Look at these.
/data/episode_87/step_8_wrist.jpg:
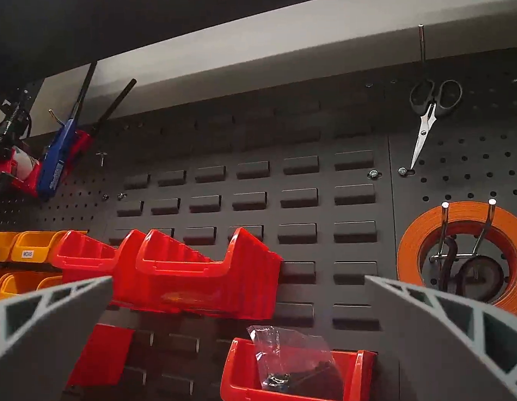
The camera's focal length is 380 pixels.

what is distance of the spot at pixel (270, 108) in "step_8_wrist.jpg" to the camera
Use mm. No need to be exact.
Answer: 592
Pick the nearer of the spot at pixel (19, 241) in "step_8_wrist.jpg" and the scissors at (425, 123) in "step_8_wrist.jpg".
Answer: scissors at (425, 123) in "step_8_wrist.jpg"
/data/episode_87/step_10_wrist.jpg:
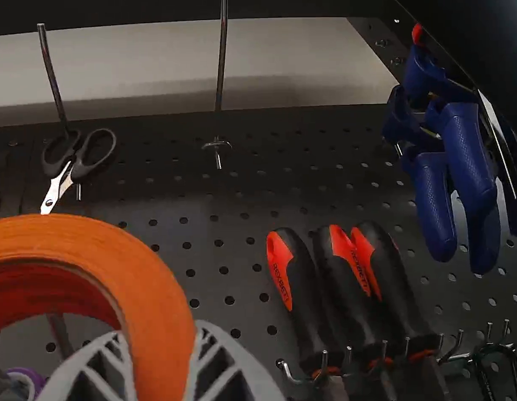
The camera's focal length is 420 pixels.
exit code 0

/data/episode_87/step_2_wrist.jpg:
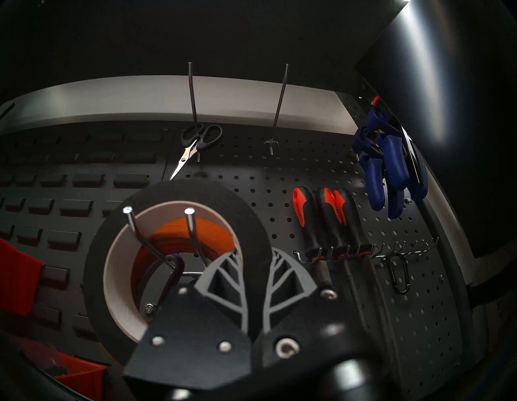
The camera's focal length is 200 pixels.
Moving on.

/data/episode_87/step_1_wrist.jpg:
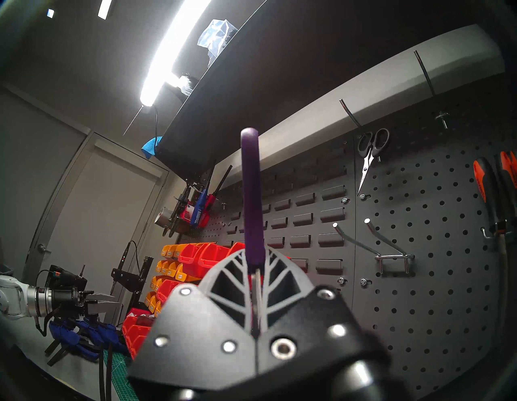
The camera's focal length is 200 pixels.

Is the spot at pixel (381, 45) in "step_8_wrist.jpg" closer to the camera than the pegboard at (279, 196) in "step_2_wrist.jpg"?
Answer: no
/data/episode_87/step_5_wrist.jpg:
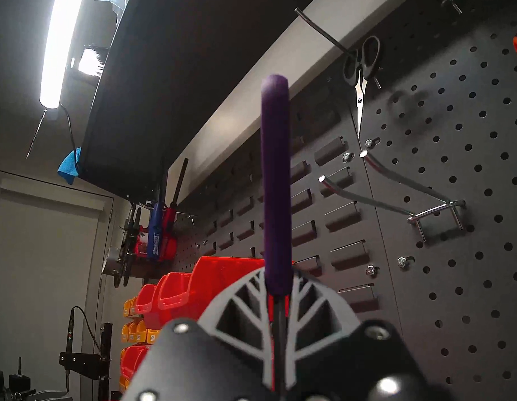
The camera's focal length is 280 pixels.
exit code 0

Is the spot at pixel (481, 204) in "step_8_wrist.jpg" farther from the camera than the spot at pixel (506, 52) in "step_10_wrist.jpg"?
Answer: yes
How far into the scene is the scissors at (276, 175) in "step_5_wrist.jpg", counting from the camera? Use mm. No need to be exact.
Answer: 101
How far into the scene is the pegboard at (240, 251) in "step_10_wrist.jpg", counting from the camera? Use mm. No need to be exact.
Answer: 327
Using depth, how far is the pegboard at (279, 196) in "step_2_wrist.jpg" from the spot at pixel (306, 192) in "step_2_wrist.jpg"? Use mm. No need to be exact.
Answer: 45
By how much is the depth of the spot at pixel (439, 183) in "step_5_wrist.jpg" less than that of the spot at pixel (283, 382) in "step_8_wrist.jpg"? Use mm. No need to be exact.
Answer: 46
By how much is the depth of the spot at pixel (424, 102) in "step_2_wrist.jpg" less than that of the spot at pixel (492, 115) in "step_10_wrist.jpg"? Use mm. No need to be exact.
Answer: 83
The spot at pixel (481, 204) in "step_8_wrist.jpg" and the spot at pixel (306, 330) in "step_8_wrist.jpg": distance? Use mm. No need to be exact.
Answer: 234
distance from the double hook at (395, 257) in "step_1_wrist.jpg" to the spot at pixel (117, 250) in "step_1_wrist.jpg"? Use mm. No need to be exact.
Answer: 2601
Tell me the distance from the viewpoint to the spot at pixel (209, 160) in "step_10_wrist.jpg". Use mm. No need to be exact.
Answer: 390
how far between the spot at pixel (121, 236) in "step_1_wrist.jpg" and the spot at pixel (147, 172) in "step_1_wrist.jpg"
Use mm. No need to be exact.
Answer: 872
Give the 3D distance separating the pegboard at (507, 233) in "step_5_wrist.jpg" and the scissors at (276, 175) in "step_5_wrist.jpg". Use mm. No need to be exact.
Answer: 223
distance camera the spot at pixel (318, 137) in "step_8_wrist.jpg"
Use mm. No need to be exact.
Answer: 538
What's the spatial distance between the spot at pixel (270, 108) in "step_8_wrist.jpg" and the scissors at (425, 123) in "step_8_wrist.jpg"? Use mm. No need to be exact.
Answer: 247
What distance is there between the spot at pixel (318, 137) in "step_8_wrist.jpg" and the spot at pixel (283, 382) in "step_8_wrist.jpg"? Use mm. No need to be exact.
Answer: 345
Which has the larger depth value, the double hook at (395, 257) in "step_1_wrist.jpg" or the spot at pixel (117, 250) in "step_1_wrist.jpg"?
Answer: spot at pixel (117, 250) in "step_1_wrist.jpg"
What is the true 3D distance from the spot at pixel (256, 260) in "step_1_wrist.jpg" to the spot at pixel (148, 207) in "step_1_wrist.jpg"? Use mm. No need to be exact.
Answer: 2670
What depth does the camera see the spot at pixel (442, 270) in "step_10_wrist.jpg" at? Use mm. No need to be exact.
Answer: 345
